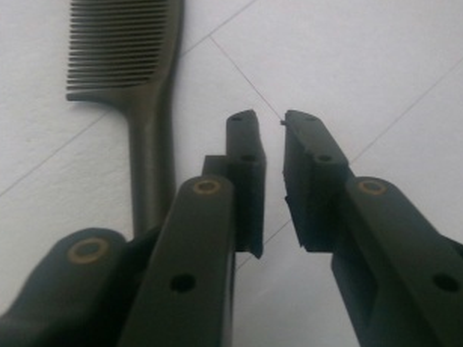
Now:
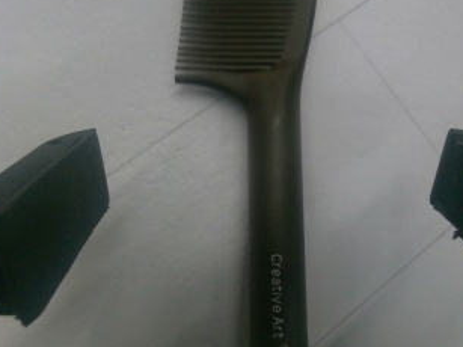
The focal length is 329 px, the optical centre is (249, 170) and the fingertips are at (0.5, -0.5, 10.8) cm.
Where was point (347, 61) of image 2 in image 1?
[217, 69]
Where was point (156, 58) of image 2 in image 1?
[52, 79]
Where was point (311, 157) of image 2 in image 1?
[188, 152]
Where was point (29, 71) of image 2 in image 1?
out of view
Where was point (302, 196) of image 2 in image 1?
[175, 184]
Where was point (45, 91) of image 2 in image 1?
out of view
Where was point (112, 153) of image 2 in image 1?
[21, 162]
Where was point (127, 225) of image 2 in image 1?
[37, 220]
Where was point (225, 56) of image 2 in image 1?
[108, 74]
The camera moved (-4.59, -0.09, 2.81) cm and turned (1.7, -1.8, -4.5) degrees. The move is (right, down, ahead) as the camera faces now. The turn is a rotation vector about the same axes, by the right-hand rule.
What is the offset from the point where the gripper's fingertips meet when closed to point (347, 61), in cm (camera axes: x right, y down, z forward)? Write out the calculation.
Match in image 1: (217, 69)
Lens distortion: small
Corrected for the turn = (217, 69) rotated by (-1.7, 1.8, 4.5) degrees = (235, 78)
Shift in x = 235 - 347 = -112 px
Pixels from centre = 235 - 249 = -14 px
Depth = (focal length * move right - pixels from centre * move ahead) / shift = (329 * (-4.59) - (-14) * 2.81) / (-112) = (-1510.11 - (-39.34)) / (-112) = -1470.77 / (-112) = 13.1 cm
Right of the camera = (x - centre x) * depth / focal length = (347 - 249) * 13.1 / 329 = 3.9 cm
Down from the camera = (y - centre y) * depth / focal length = (61 - 170) * 13.1 / 329 = -4.3 cm
Offset = (right, down, depth) - fingertips = (3.9, -4.3, 13.1) - (0.5, -0.5, 10.8) = (3.4, -3.8, 2.3) cm
If I closed now, would that point be between the fingertips? no
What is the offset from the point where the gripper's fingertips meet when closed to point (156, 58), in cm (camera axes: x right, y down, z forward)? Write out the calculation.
Match in image 1: (52, 79)
Lens distortion: small
Corrected for the turn = (52, 79) rotated by (-1.7, 1.8, 4.5) degrees = (74, 77)
Shift in x = 74 - 156 = -82 px
Pixels from centre = 74 - 249 = -175 px
Depth = (focal length * move right - pixels from centre * move ahead) / shift = (329 * (-4.59) - (-175) * 2.81) / (-82) = (-1510.11 - (-491.75)) / (-82) = -1018.36 / (-82) = 12.4 cm
Right of the camera = (x - centre x) * depth / focal length = (156 - 249) * 12.4 / 329 = -3.5 cm
Down from the camera = (y - centre y) * depth / focal length = (58 - 170) * 12.4 / 329 = -4.2 cm
Offset = (right, down, depth) - fingertips = (-3.5, -4.2, 12.4) - (0.5, -0.5, 10.8) = (-4.0, -3.7, 1.6) cm
If I closed now, would that point be between the fingertips? no
